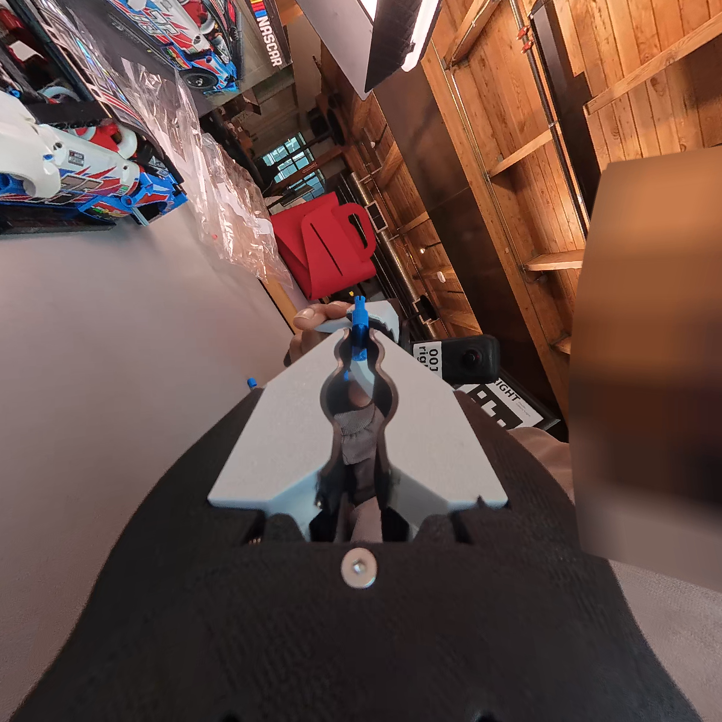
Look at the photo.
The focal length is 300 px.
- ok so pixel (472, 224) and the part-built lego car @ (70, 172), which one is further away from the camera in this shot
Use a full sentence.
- For pixel (472, 224) versus the part-built lego car @ (70, 172), the deeper object is pixel (472, 224).
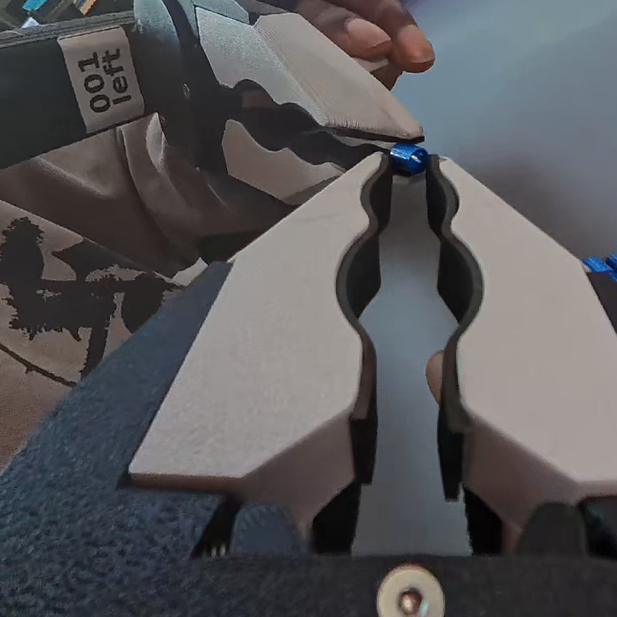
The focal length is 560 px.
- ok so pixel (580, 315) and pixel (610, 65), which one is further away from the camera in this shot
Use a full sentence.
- For pixel (580, 315) versus pixel (610, 65), the deeper object is pixel (610, 65).
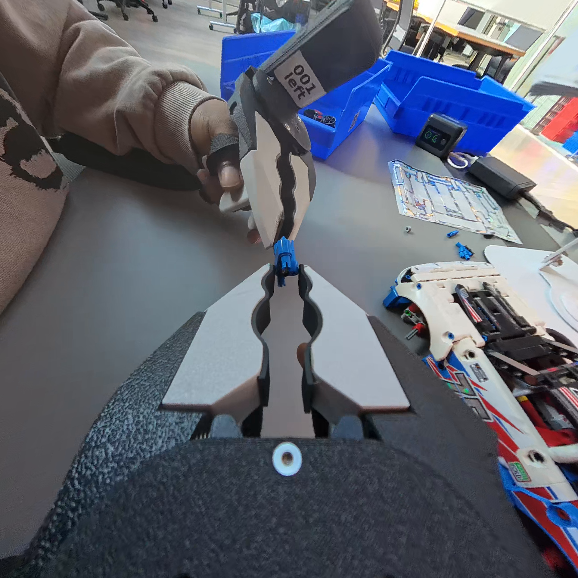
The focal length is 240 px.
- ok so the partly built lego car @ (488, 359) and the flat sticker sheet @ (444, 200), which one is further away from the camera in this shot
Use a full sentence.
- For the partly built lego car @ (488, 359) versus the flat sticker sheet @ (444, 200), the deeper object is the flat sticker sheet.
